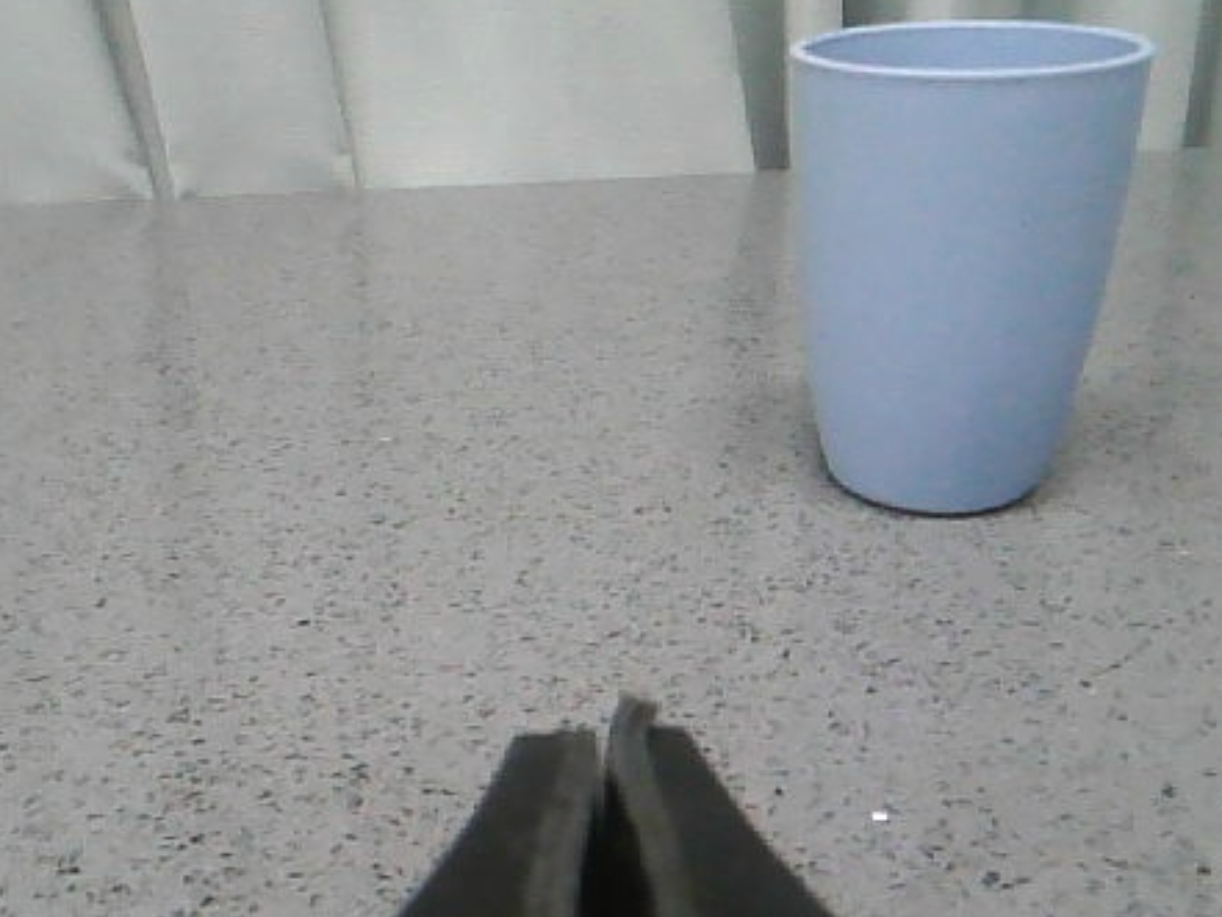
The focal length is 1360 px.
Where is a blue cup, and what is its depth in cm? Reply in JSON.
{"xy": [962, 148], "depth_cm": 27.7}
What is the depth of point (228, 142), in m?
0.641
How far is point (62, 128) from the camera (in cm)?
63.4
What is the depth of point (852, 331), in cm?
31.4
